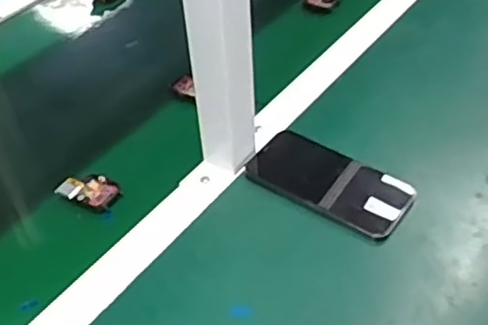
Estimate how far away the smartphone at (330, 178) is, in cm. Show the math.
Edge pixels: (261, 149), (402, 218)
Real size parallel to the image plane ≈ 15.5 cm
Size in the image = √((402 − 261)² + (218 − 149)²) = 157 px
Focal length ≈ 620 px
Distance = focal length × real size ÷ size in the image = 620 × 15.5 ÷ 157 = 61.2 cm
